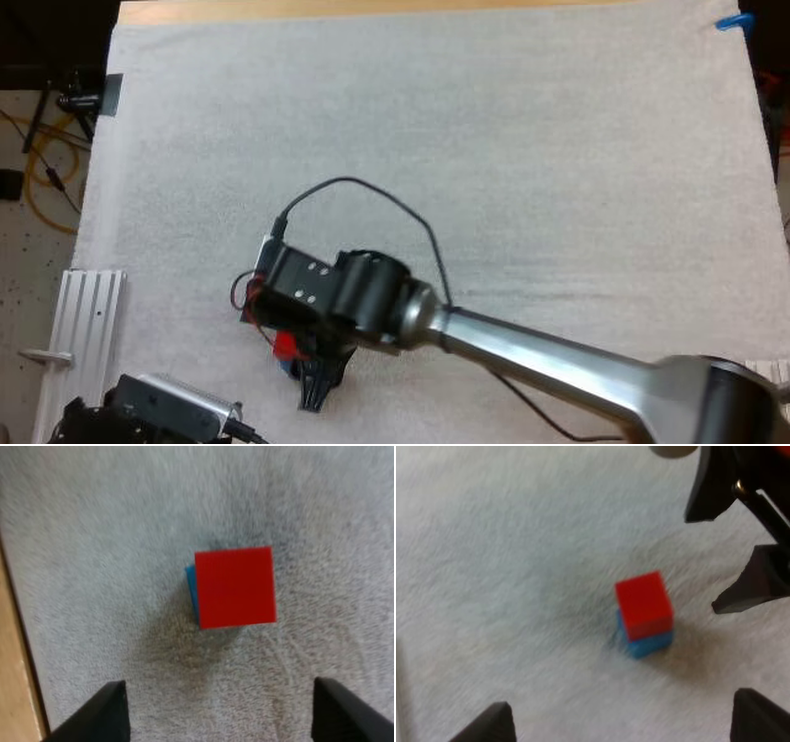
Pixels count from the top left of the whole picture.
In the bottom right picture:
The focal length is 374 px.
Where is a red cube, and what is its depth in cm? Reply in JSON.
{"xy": [643, 605], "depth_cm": 31.3}
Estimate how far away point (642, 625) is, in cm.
31.2
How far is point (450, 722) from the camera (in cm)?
33.7
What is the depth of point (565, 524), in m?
0.423
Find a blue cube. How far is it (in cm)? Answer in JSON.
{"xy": [650, 641], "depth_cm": 33.6}
